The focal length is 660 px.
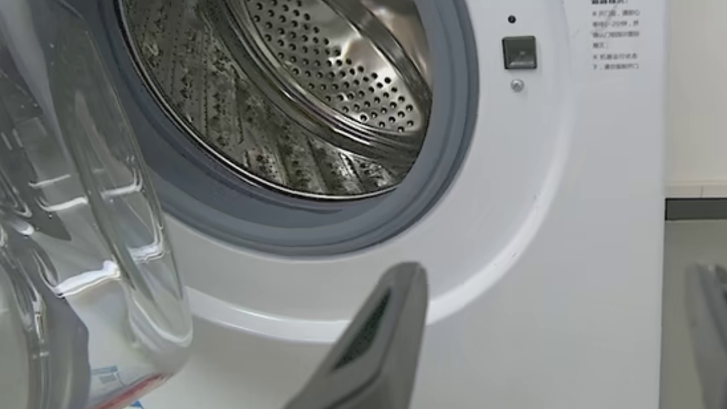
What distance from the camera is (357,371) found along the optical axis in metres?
0.088

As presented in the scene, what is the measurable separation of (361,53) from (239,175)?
1.013ft

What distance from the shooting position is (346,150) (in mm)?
918

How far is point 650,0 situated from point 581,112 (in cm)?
8.4

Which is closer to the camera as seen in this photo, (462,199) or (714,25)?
(462,199)

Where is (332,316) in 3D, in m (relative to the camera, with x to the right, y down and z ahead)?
(-0.028, 0.102, 0.621)

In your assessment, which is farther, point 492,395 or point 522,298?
point 492,395

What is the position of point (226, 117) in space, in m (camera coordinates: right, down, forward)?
(-0.156, -0.102, 0.858)

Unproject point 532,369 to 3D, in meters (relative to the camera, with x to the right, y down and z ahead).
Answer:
(0.144, 0.145, 0.555)

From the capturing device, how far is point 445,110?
480 mm

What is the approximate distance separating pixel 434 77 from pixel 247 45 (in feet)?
1.710

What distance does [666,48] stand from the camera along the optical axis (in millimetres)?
384

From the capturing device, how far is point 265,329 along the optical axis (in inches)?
25.28

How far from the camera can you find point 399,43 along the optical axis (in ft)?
2.854

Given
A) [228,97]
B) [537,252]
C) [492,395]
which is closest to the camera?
[537,252]

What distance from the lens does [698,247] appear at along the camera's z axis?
97.4cm

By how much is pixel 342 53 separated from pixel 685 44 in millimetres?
500

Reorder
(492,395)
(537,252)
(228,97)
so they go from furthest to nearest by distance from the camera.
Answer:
(228,97)
(492,395)
(537,252)

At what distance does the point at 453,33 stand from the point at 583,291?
21.8 cm

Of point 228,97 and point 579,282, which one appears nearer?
point 579,282

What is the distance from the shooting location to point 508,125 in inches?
18.43

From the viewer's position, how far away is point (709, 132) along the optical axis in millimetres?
967

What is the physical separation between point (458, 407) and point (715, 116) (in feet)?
2.186
